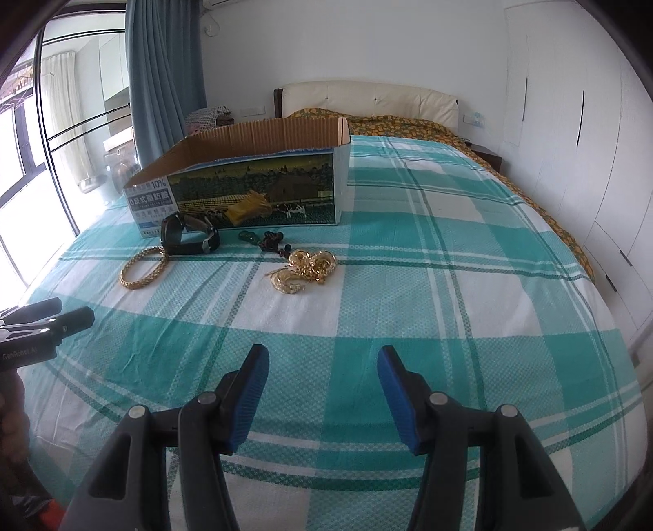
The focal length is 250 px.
Q: Give the depth of the spot at pixel (206, 287) relative to the camera. I need it in m. Leave out the unit.
A: 0.205
Q: Depth comparison between the checked bedspread at pixel (449, 286) and the spot at pixel (381, 464): which is farther?
A: checked bedspread at pixel (449, 286)
Q: Who's farther from the camera here, the spot at pixel (322, 120) or the spot at pixel (307, 328)?
A: spot at pixel (322, 120)
Q: distance from camera to the spot at pixel (510, 376)? I need it in m. Leave out the unit.
A: 0.126
Q: camera to the spot at pixel (155, 377) distance pls
I need it in m. Leave out the unit.
A: 0.141
Q: I want to know how far the spot at pixel (481, 184) is from the camera. I need it in m. Leave out the unit.
A: 0.361
Q: how far apart the spot at pixel (206, 287) and the checked bedspread at pixel (449, 286)
I need it in m. Leave out the unit.
A: 0.210
